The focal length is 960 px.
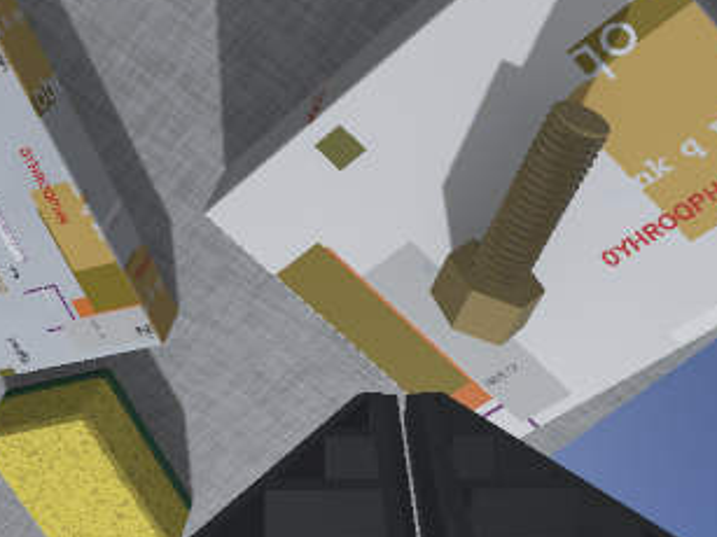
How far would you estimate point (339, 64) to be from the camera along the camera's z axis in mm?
350

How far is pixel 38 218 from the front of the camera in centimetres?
37.8

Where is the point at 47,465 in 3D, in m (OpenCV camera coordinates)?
(-0.142, 0.089, 0.446)

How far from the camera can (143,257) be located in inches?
15.95

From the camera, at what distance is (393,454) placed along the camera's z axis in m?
0.111

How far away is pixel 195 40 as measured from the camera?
0.351 metres

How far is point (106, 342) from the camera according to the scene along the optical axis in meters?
0.411

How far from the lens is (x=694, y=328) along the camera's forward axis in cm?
35.7

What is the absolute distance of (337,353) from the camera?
43.0 centimetres

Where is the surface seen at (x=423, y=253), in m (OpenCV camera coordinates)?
(0.024, -0.006, 0.353)

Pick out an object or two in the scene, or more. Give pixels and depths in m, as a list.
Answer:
- bolt (535,201): 0.308 m
- sponge (87,470): 0.444 m
